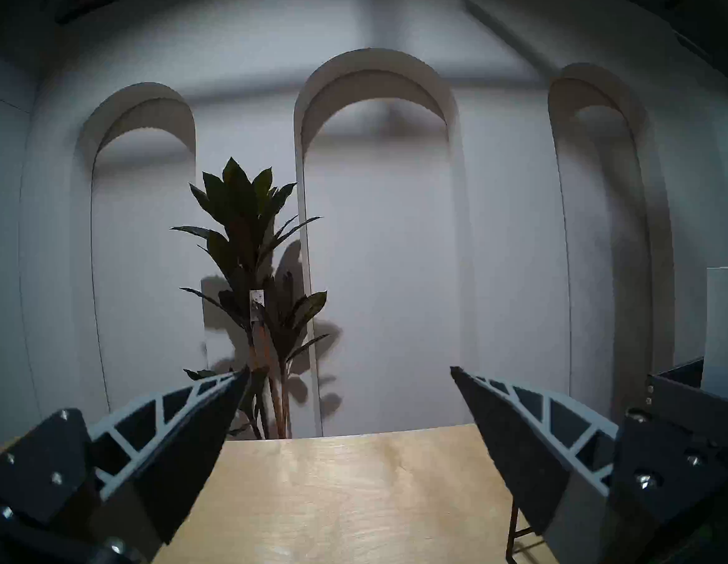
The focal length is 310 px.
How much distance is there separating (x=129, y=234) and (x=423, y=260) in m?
1.637

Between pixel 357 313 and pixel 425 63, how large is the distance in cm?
131.3

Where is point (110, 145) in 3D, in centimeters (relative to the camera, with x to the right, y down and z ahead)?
(-149.6, -81.9, 153.8)

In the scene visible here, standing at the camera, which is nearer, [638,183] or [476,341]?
[476,341]

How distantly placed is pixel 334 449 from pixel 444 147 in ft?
5.136

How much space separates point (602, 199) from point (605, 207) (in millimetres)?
53

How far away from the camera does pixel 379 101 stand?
62.64 inches

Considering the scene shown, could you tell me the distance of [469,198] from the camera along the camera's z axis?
141.9 centimetres

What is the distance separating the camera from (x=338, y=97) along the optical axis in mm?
1585

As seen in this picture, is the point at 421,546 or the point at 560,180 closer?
the point at 421,546

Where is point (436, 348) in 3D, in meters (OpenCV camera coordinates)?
(0.391, 0.353, 1.606)

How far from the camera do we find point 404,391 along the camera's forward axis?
1.606 metres

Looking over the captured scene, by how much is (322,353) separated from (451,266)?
82.8cm

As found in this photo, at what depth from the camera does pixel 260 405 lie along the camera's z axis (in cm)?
125.9

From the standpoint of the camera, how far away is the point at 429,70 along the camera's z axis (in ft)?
4.699

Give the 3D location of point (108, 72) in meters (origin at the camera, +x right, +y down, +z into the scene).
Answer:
(-1.440, -1.198, 1.348)

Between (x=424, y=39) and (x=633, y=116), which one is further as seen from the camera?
(x=633, y=116)

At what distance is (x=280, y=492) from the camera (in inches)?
16.09

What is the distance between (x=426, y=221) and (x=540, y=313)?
72.9cm

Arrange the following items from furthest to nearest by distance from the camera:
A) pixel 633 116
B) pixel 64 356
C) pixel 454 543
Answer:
pixel 633 116, pixel 64 356, pixel 454 543

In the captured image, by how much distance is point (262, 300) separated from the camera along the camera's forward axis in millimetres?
1250

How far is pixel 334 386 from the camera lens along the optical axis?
1600 mm

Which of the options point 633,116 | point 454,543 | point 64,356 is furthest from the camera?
point 633,116
